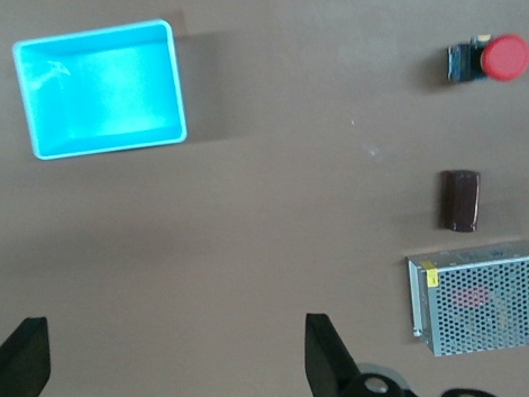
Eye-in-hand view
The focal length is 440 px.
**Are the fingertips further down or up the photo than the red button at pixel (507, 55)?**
down

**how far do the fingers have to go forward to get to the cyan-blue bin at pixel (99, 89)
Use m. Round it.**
0.31

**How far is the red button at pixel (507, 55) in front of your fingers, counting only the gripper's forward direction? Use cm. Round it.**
21

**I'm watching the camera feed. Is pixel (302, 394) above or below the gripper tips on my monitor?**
below

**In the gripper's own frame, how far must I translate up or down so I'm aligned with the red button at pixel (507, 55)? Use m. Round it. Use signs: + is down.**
-0.13

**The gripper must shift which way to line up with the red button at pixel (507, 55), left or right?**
right

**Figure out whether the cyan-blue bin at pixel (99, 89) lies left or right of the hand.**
left

